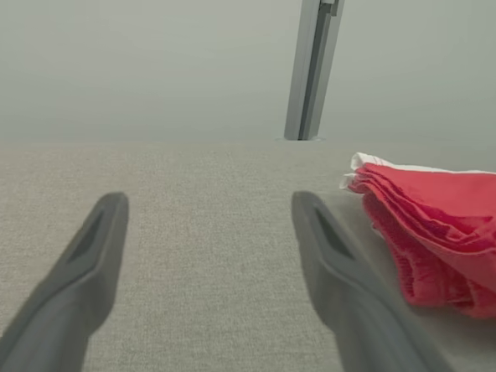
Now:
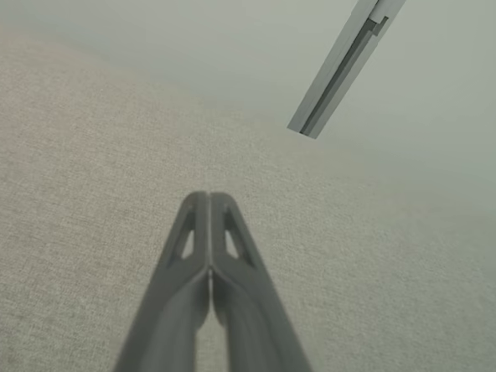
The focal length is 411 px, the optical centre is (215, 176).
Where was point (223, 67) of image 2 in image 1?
[200, 100]
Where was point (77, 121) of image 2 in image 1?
[48, 218]
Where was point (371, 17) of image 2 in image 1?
[323, 0]
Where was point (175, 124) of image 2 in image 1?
[150, 183]
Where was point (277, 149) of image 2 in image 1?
[263, 168]
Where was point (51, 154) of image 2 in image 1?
[25, 264]
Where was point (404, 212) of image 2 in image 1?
hidden
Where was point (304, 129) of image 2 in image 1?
[302, 129]
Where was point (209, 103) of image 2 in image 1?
[185, 146]
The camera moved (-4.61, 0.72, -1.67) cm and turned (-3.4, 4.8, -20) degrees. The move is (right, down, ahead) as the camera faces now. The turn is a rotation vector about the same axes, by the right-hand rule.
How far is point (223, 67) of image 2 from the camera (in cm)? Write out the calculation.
Match in image 1: (200, 100)
Lens distortion: small
Corrected for the turn = (200, 100) rotated by (3.4, -4.8, 20) degrees = (197, 68)
Parallax in x = 197 - 223 = -26 px
Pixels from centre = 197 - 215 = -18 px
Depth = (focal length * move right - pixels from centre * move ahead) / parallax = (411 * (-4.61) - (-18) * (-1.67)) / (-26) = (-1894.71 - 30.06) / (-26) = -1924.77 / (-26) = 74.0 cm
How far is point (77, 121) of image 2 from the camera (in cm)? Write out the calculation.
Match in image 1: (48, 218)
Lens distortion: small
Corrected for the turn = (48, 218) rotated by (3.4, -4.8, 20) degrees = (7, 127)
Parallax in x = 7 - 77 = -70 px
Pixels from centre = 7 - 215 = -208 px
Depth = (focal length * move right - pixels from centre * move ahead) / parallax = (411 * (-4.61) - (-208) * (-1.67)) / (-70) = (-1894.71 - 347.36) / (-70) = -2242.07 / (-70) = 32.0 cm
